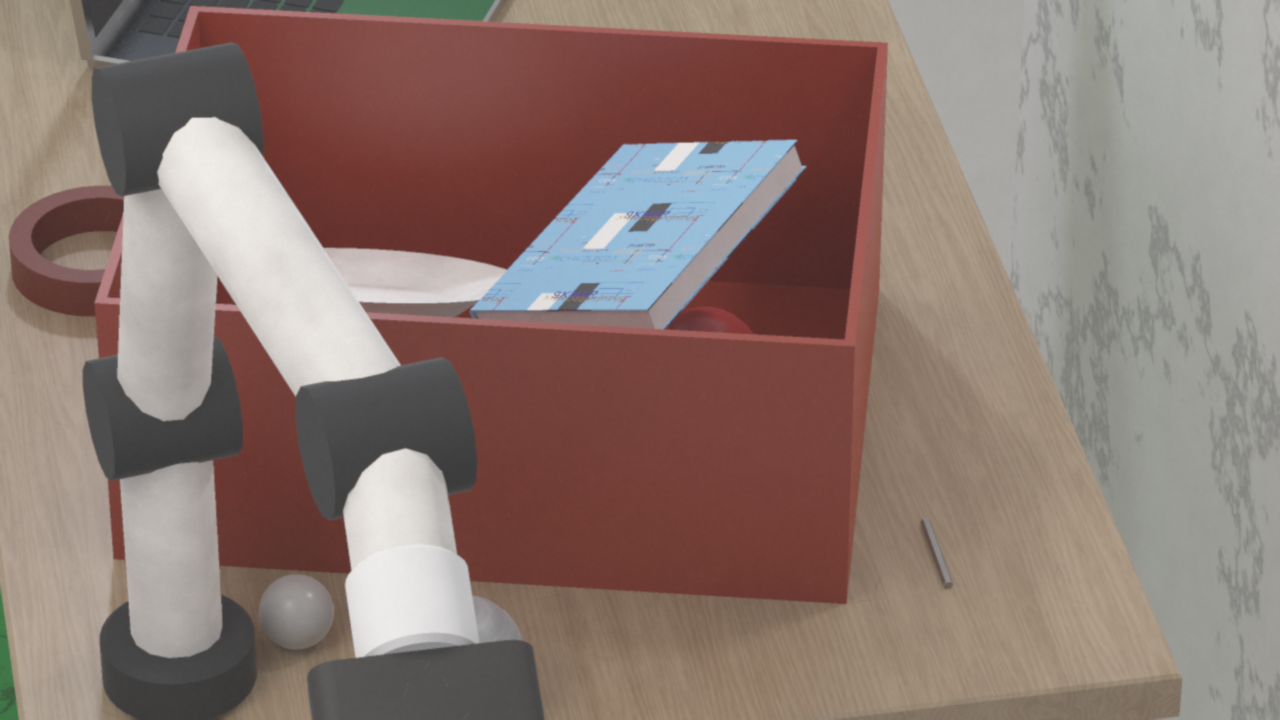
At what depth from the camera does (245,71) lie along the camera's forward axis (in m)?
2.408

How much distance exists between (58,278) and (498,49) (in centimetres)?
29.0

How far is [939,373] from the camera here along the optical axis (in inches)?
115.51

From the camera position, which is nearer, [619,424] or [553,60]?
[619,424]

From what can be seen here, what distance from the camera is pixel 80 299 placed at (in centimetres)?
297.2

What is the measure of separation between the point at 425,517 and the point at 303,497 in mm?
477

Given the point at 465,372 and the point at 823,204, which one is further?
the point at 823,204

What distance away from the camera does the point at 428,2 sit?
3.242 meters

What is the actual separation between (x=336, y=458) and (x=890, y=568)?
56.9 centimetres

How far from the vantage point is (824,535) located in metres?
2.734

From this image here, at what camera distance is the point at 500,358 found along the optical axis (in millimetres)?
2688

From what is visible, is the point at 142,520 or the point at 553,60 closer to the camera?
the point at 142,520

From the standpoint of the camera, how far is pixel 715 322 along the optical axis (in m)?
2.861

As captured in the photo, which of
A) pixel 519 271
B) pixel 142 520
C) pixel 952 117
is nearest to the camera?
pixel 142 520

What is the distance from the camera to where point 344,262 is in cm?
292.6

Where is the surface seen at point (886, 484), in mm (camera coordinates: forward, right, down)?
(2847, 137, 69)

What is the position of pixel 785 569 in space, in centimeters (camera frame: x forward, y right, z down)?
(275.0, 7.8, 11.2)

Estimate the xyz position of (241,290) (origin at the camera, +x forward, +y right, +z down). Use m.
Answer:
(2.361, -0.184, -0.032)

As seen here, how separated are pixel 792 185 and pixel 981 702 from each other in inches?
15.62

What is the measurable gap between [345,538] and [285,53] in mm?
327

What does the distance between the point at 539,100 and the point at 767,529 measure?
34.1 centimetres

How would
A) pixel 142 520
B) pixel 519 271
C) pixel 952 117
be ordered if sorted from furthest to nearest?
pixel 952 117 → pixel 519 271 → pixel 142 520

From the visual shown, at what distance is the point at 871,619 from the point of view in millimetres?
2749
